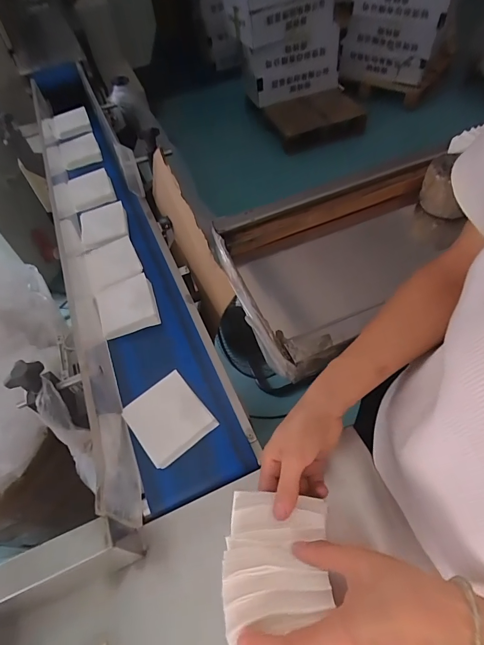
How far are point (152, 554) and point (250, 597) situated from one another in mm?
158

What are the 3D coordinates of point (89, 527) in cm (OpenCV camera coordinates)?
(-14.8, 19.9, 36.6)

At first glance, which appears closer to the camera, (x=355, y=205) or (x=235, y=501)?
(x=235, y=501)

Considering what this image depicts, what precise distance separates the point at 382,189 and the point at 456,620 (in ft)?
2.075

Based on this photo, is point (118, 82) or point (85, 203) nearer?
point (85, 203)

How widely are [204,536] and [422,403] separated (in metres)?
0.289

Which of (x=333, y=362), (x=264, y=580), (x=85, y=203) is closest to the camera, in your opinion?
(x=264, y=580)

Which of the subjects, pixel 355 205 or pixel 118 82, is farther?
pixel 118 82

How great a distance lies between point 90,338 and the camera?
57.9 centimetres

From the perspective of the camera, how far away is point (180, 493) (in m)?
0.475

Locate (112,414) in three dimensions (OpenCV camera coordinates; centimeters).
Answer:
(-17.6, 12.5, 51.4)

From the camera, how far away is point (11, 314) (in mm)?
878

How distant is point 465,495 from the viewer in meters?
0.272

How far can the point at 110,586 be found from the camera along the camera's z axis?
1.392ft

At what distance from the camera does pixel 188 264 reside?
0.748 m

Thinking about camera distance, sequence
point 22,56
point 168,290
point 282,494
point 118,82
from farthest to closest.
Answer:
point 22,56 → point 118,82 → point 168,290 → point 282,494

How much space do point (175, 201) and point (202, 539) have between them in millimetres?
569

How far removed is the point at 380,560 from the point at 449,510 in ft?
0.221

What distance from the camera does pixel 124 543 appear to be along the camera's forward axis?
0.448 meters

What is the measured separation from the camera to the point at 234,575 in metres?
0.341

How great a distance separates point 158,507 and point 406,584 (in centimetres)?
29.5

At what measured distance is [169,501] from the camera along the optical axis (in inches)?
18.52

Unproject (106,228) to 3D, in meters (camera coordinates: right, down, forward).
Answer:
(-0.269, -0.188, 0.750)
